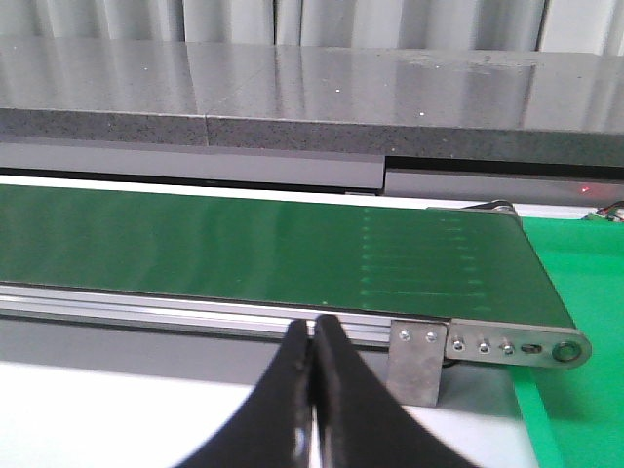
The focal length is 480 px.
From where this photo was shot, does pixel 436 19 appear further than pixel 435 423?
Yes

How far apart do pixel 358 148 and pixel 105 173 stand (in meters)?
0.345

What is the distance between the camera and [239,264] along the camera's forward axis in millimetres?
340

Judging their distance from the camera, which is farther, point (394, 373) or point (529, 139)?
point (529, 139)

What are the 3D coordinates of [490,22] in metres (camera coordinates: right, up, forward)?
(0.388, 0.446, 1.067)

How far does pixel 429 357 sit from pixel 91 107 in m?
0.537

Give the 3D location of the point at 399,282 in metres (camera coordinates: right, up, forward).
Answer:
(0.056, -0.039, 0.320)

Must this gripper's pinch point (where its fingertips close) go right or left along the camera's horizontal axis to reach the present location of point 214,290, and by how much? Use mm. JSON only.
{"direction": "left", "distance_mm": 68}

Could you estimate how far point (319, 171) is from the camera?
615 millimetres

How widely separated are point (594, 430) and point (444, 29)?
0.977 metres

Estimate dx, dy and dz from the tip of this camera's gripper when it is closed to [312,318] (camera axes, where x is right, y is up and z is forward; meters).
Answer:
(-0.003, -0.027, 0.179)

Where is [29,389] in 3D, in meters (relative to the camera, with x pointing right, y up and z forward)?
(-0.195, -0.113, 0.329)

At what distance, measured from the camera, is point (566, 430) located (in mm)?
290

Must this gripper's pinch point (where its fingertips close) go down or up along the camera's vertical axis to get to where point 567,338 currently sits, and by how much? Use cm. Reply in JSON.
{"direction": "down", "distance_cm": 3.4}

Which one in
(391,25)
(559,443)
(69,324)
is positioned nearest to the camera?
(559,443)

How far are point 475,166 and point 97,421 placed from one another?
486 mm

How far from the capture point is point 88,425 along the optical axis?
0.303 metres

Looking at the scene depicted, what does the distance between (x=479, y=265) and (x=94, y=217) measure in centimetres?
31.1

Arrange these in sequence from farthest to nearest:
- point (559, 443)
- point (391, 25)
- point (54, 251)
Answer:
point (391, 25), point (54, 251), point (559, 443)

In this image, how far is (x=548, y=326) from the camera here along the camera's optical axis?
28.0cm

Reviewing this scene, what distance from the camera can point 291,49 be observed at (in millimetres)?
1086

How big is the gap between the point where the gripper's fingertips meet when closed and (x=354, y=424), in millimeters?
46

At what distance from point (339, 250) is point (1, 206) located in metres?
0.302

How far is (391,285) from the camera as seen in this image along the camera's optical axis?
31.7 centimetres

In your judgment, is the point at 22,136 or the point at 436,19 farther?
the point at 436,19

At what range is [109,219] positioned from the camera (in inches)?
15.76

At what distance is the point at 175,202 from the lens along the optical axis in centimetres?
43.0
